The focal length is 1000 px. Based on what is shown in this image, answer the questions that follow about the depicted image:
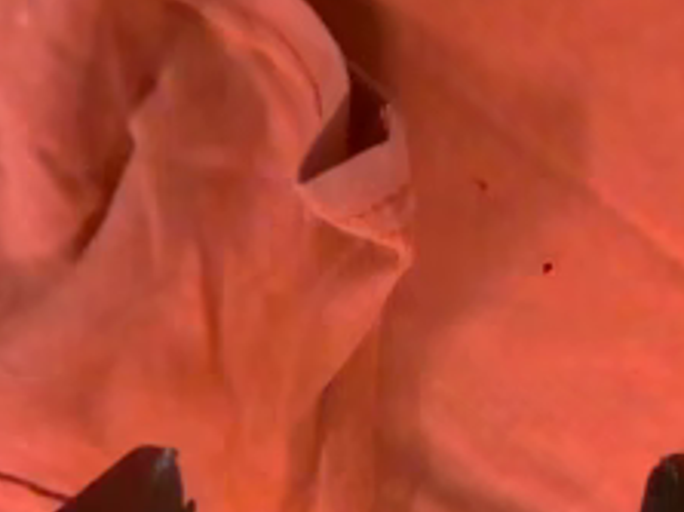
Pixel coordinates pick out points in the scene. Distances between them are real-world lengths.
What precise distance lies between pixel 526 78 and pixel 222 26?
56 millimetres

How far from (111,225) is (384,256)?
2.16 inches

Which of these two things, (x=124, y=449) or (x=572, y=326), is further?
(x=124, y=449)

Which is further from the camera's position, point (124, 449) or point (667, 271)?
point (124, 449)

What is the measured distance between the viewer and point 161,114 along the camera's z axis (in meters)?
0.186

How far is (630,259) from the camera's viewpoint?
0.591 feet

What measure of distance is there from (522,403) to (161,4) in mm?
100

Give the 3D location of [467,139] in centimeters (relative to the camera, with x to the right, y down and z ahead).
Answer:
(2.3, -2.1, 17.9)

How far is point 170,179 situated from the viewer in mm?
190

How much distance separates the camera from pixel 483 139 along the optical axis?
17.9 cm

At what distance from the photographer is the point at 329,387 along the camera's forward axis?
19.6 cm

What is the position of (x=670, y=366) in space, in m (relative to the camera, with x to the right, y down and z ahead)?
(0.061, 0.020, 0.184)

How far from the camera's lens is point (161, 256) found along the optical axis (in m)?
0.195

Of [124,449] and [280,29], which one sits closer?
[280,29]

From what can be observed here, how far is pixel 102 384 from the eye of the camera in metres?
0.206

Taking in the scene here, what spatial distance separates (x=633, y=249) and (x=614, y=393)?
28mm

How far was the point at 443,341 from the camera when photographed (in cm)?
19.1

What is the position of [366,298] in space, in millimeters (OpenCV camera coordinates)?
(5, 7, 184)

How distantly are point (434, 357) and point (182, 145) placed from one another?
6.2 centimetres

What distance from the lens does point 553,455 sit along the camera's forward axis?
0.193m

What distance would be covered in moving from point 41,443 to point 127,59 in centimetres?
8.2
